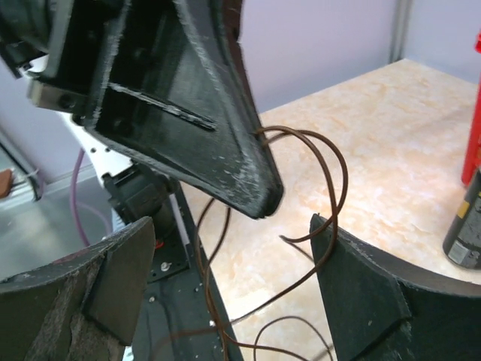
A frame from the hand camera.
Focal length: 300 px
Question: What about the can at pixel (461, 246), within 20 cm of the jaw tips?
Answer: no

